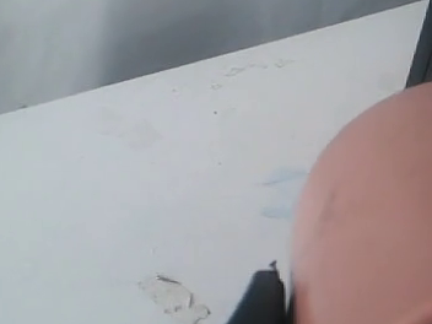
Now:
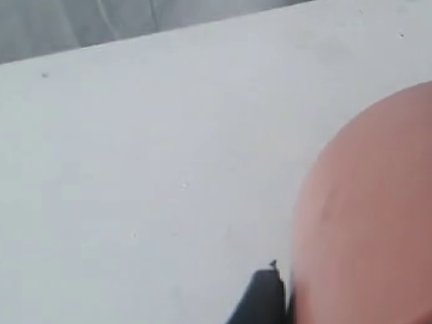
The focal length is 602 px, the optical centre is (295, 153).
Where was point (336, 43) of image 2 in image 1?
[150, 124]
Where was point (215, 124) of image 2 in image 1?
[13, 224]
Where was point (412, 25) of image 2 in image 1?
[227, 100]
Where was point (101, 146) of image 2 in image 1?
out of view
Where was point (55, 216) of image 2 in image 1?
out of view
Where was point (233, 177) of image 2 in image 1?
[30, 282]
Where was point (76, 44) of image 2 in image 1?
out of view
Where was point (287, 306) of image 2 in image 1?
on the gripper
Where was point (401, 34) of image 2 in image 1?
[216, 110]
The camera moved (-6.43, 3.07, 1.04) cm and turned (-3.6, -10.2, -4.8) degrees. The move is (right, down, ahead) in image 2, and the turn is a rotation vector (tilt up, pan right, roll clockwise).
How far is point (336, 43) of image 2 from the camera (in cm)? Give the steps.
Match in image 1: (150, 124)
Lens distortion: small
With the camera's turn undone = (150, 124) rotated by (3.6, 10.2, 4.8) degrees = (264, 80)
Shift in x = 264 − 336 = -72 px
Pixels from centre = 264 − 295 = -31 px
Depth = (focal length × move right − pixels from centre × move ahead) ÷ shift = (602 × (-6.43) − (-31) × 1.04) ÷ (-72) = (-3870.86 − (-32.24)) ÷ (-72) = -3838.62 ÷ (-72) = 53.3 cm
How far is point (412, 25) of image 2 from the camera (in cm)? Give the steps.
Match in image 1: (227, 100)
Lens distortion: small
With the camera's turn undone = (227, 100) rotated by (3.6, 10.2, 4.8) degrees = (341, 61)
Shift in x = 341 − 412 = -71 px
Pixels from centre = 341 − 295 = 46 px
Depth = (focal length × move right − pixels from centre × move ahead) ÷ shift = (602 × (-6.43) − 46 × 1.04) ÷ (-71) = (-3870.86 − 47.84) ÷ (-71) = -3918.7 ÷ (-71) = 55.2 cm
